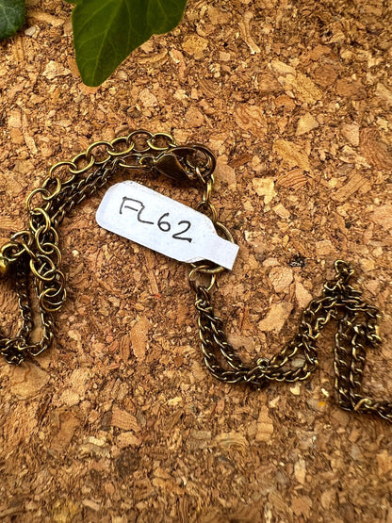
**Question:** What gripper opening do I need for the white paper tag @ (162, 225)? Measure in centimeters.
**Answer:** 0.9 centimeters

**Question:** So how long's the brass clasp @ (187, 163)? Measure in centimeters.
**Answer:** 1.1 centimeters

**Question:** Judging by the image, how wide do you think the brass clasp @ (187, 163) is? Measure in centimeters.
**Answer:** 0.6 centimeters

**Question:** What would a ruler say the white paper tag @ (162, 225) is, lengthwise? Measure in centimeters.
**Answer:** 2.6 centimeters

